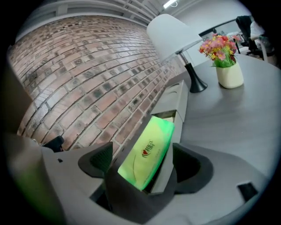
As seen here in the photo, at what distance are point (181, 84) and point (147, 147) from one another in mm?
309

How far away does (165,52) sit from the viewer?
19.0 centimetres

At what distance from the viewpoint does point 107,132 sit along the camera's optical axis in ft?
0.955

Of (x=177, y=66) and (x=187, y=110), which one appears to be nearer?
(x=187, y=110)

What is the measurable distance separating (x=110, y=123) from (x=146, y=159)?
266mm

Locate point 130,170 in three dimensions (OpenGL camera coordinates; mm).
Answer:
(-18, -103, -91)

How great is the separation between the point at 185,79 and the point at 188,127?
47.5 centimetres

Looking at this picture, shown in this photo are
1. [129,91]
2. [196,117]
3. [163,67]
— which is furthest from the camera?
[163,67]

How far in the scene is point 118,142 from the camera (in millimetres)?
311

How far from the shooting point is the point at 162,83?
2.281ft

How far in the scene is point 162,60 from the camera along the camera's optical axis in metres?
0.244

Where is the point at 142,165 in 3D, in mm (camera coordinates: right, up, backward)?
(2, -91, -93)

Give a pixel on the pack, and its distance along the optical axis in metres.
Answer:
(147, 151), 0.107 metres

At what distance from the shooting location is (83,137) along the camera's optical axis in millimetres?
221

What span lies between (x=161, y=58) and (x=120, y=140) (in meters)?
0.439

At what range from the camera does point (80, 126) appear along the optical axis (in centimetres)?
22.3

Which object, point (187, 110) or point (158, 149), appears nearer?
point (158, 149)

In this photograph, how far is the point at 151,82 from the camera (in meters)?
0.574
